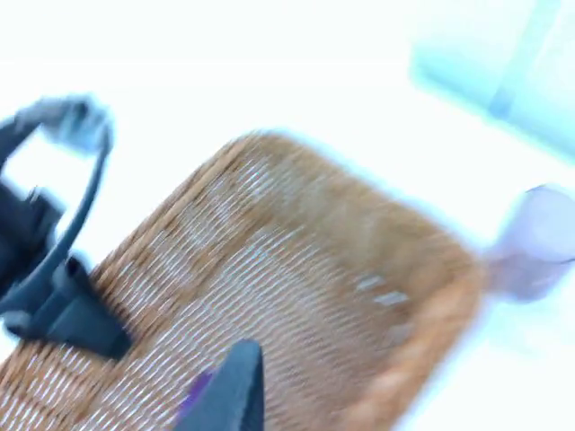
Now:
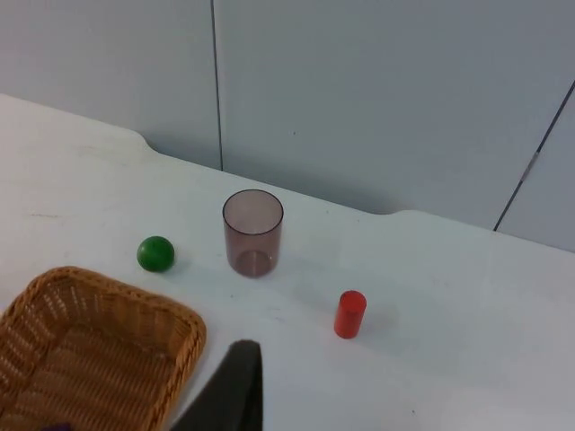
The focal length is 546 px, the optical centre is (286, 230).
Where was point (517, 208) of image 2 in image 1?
out of view
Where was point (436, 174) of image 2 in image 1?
out of view
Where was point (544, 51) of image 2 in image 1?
out of view
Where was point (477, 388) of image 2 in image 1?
out of view
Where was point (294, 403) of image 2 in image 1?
out of view
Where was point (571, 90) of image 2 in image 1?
out of view
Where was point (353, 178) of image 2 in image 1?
out of view
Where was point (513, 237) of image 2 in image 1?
out of view
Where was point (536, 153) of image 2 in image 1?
out of view
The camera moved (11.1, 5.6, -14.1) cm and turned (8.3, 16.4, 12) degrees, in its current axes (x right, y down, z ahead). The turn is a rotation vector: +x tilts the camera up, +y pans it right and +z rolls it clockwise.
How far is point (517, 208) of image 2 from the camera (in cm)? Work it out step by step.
Same point in image 1: out of view, so can't triangulate
Depth by eye ≈ 71.7 cm
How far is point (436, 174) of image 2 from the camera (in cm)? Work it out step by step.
Same point in image 1: out of view, so can't triangulate
Depth by eye ≈ 71.8 cm
